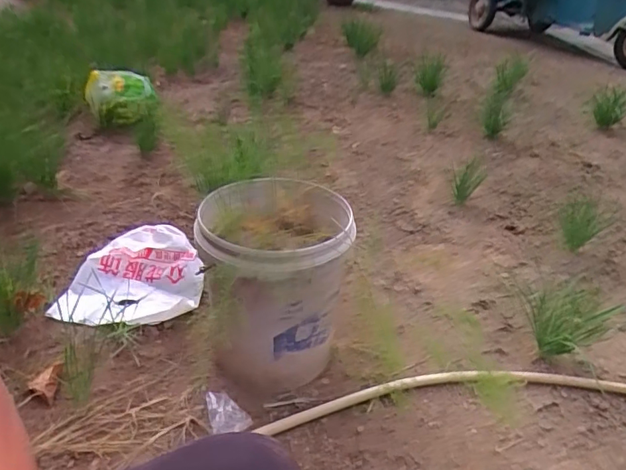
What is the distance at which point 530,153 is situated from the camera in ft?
6.83

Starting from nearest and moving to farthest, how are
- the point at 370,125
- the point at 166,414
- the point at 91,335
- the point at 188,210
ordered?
the point at 166,414, the point at 91,335, the point at 188,210, the point at 370,125

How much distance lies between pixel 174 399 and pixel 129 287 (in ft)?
1.32

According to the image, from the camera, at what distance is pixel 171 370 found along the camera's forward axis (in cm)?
107.2

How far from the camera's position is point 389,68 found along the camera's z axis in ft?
8.59

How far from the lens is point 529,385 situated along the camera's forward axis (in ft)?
3.53

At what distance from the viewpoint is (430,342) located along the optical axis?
1162 millimetres

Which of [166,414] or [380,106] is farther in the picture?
[380,106]

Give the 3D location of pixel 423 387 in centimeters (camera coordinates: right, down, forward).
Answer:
(23.3, 32.1, 106.1)

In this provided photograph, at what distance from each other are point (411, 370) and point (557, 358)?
0.33 metres

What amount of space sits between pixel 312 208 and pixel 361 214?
0.63m

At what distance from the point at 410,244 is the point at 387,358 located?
1.510 feet

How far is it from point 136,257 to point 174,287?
0.493ft

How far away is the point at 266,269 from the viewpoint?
845 mm

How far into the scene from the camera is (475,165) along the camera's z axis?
5.483 feet

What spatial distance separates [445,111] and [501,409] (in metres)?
1.56

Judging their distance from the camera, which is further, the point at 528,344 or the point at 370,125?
the point at 370,125

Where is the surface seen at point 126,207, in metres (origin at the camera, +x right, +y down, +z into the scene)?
(-0.605, -0.090, 1.630)

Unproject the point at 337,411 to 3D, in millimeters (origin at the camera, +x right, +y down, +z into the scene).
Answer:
(48, 351, 997)

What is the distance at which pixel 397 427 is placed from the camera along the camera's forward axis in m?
0.98

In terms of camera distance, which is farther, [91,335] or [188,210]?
[188,210]

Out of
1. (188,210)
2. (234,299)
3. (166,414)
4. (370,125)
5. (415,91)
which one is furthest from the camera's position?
(415,91)

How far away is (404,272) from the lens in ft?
4.57
